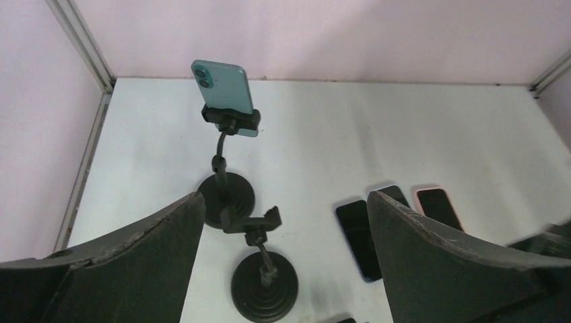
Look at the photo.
Query: For this image, determine the depth of pixel [458, 201]. (Unit: cm) Tell me briefly.
Result: Somewhere near 60.9 cm.
Query: Taking 91 cm as the threshold, is pixel [125, 112] beyond it from the camera? Return a boolean.
Result: false
Query: Pixel [515, 197] from pixel [458, 201], distance (cm)? Tell me briefly.
Result: Close to 14.0 cm.
